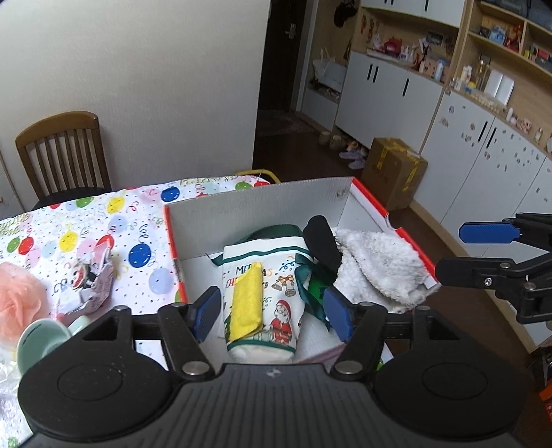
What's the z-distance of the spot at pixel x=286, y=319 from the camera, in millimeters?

255 millimeters

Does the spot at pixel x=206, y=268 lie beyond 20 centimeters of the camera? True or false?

True

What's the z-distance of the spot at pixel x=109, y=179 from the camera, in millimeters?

1057 millimeters

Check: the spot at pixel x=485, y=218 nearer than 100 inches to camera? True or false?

True

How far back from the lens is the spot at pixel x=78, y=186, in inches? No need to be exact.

37 inches

